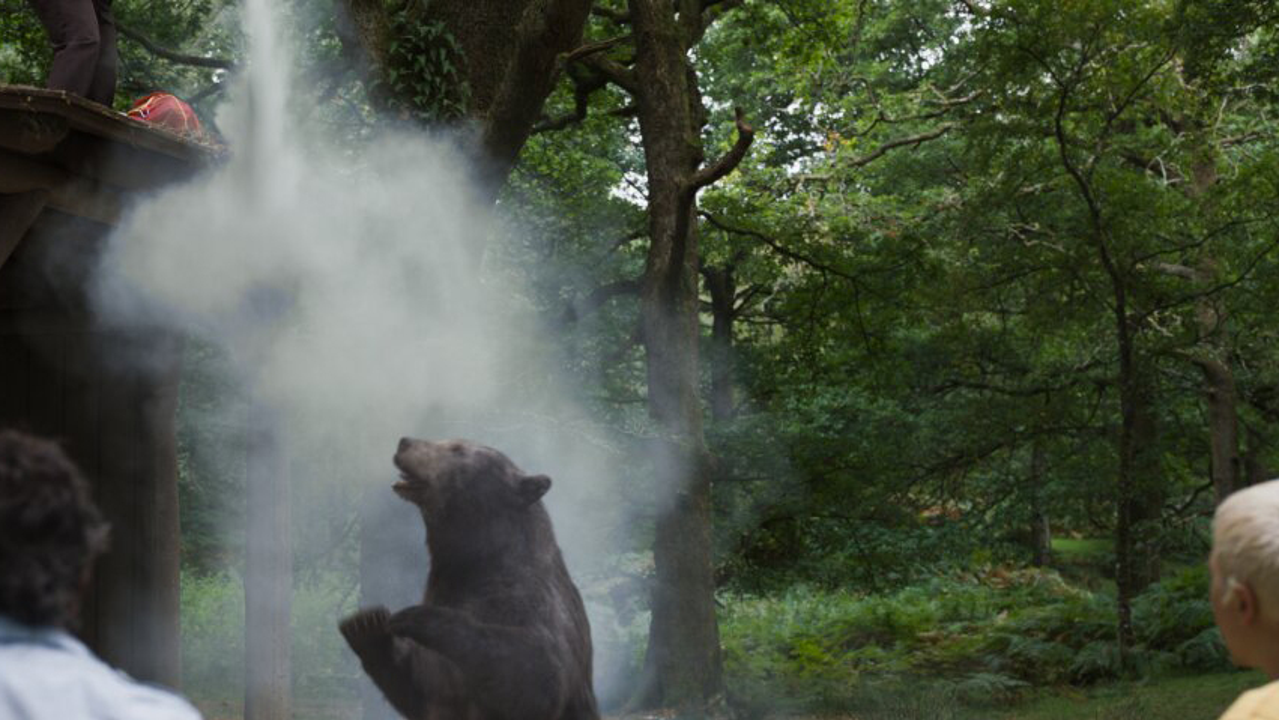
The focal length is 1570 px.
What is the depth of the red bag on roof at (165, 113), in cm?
674.6
